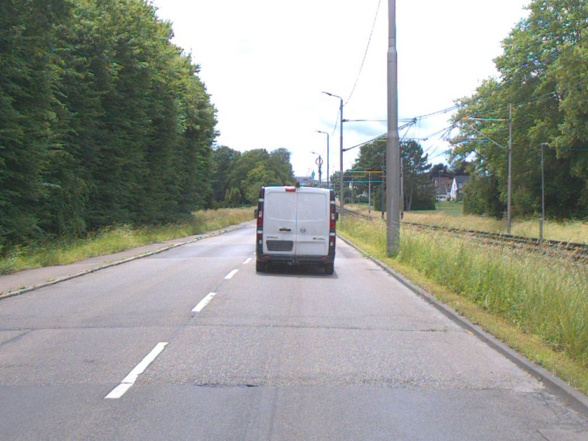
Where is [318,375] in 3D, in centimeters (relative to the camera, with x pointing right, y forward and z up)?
(23, 869, -138)

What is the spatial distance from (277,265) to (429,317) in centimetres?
780

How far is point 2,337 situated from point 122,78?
33245mm

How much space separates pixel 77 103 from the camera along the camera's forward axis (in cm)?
3859

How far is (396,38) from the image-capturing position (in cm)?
2855

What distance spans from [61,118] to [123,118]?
28.3 feet

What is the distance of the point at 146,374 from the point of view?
28.3 ft

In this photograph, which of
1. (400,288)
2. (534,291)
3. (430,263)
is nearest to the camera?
(534,291)

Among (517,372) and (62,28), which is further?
(62,28)

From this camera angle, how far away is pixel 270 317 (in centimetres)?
1289

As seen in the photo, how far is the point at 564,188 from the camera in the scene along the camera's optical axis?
227 ft

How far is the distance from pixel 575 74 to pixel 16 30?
41745 millimetres

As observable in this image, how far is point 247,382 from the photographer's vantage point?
27.5 ft

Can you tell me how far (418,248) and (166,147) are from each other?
116 feet

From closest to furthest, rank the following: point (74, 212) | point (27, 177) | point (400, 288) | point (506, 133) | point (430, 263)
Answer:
point (400, 288)
point (430, 263)
point (27, 177)
point (74, 212)
point (506, 133)

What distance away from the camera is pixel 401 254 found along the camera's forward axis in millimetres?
25649

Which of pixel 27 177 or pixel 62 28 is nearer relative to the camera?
pixel 27 177

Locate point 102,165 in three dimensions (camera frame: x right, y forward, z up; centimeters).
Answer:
(-897, 4367, 245)

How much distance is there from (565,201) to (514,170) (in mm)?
7574

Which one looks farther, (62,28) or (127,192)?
(127,192)

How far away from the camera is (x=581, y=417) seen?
22.8ft

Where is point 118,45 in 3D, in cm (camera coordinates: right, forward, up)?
(-842, 4454, 797)

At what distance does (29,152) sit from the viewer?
101 feet
